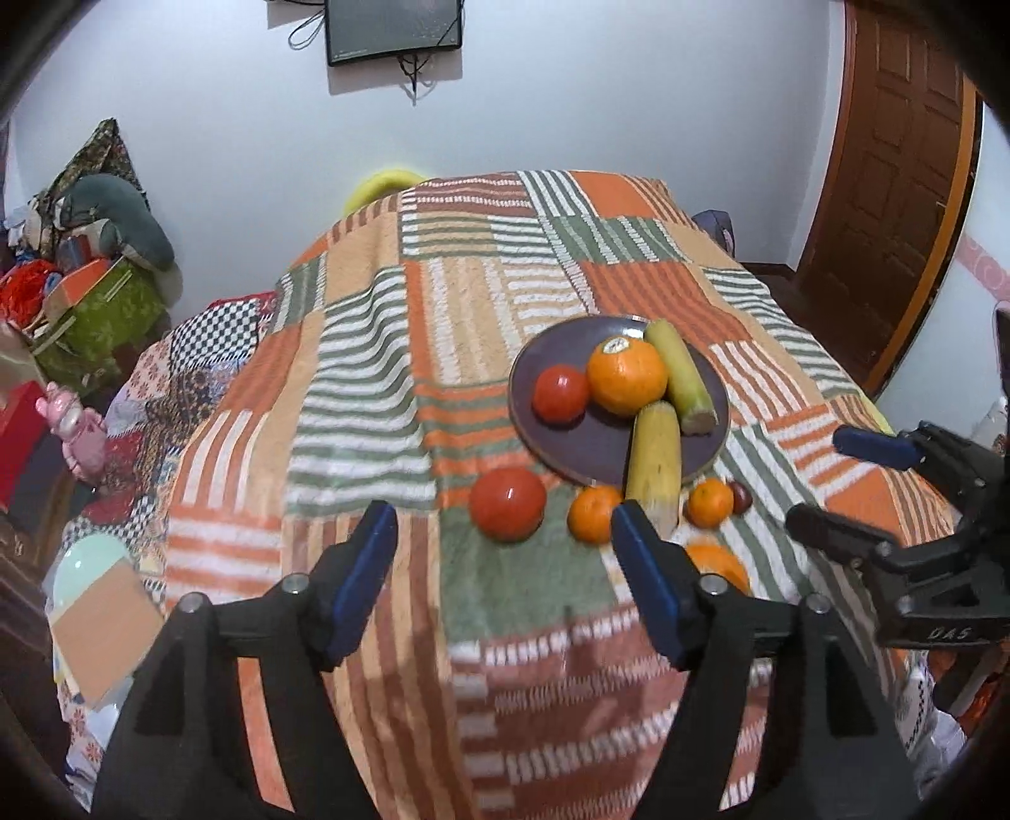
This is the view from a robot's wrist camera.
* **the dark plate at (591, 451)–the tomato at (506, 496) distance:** 9 centimeters
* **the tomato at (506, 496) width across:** 5 centimeters
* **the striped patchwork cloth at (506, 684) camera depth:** 18 centimeters
